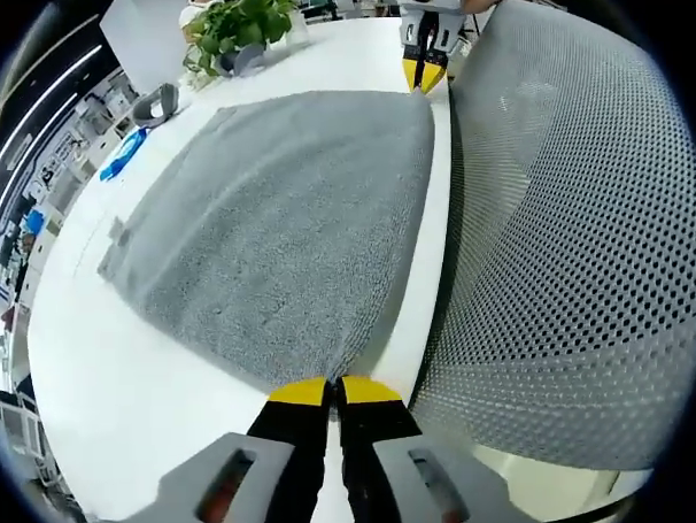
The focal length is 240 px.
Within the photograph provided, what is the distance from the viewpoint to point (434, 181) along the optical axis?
184 millimetres

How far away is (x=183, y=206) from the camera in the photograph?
214mm

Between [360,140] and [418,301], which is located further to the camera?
[360,140]

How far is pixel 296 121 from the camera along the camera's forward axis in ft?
0.830

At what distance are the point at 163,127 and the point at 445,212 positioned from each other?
694 mm

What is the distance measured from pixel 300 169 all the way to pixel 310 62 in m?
0.426

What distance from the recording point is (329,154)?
0.689 feet

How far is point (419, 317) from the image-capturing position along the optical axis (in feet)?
0.447

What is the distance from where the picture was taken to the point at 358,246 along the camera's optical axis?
0.157 metres

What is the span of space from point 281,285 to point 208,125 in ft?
1.166

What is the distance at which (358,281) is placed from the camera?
0.478ft

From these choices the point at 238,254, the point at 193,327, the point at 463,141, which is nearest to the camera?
the point at 193,327

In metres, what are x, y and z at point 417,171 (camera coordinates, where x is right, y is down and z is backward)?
(0.058, -0.074, -0.186)

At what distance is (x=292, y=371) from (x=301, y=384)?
3.2cm

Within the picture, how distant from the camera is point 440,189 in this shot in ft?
0.588

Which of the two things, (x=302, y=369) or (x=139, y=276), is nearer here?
(x=302, y=369)

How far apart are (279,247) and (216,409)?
123 mm

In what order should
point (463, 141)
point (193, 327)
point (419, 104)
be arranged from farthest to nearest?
point (419, 104), point (463, 141), point (193, 327)

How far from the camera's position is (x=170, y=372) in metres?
0.137

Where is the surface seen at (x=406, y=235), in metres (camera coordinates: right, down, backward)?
(0.039, -0.018, -0.160)

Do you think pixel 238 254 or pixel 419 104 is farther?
pixel 419 104

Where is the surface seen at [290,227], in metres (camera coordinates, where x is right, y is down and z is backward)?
(-0.042, -0.025, -0.172)

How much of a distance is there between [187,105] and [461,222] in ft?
2.438
